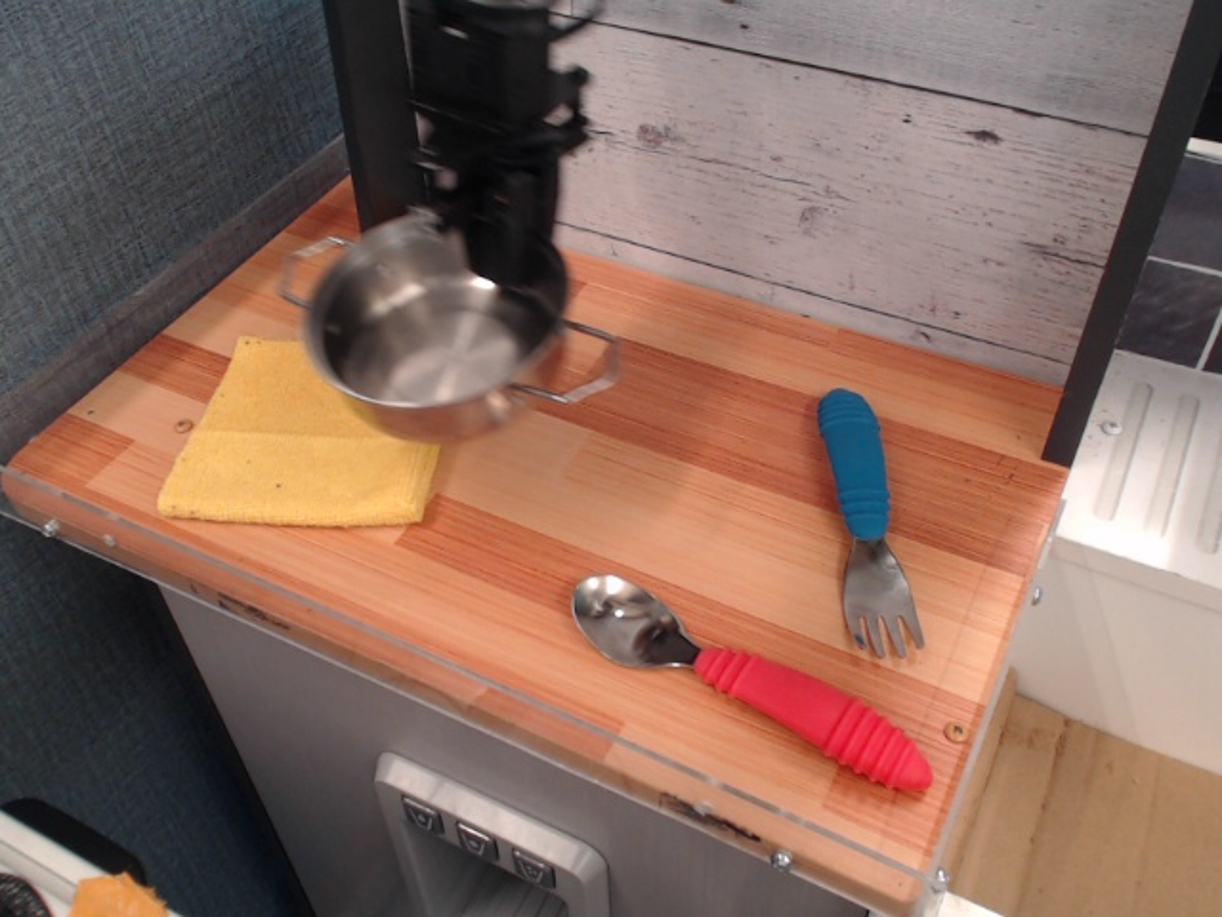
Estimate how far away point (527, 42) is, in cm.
40.1
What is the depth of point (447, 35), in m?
0.40
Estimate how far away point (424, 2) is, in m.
0.40
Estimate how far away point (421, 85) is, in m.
0.42
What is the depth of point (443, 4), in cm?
39.8
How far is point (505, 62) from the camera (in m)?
0.40
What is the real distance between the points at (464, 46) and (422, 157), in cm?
4.5
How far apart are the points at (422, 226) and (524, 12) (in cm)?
7.9
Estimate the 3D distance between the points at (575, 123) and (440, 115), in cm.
6.8
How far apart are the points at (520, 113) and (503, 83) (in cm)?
1.4
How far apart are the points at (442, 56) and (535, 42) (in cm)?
3.4
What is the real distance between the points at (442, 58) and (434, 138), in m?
0.03
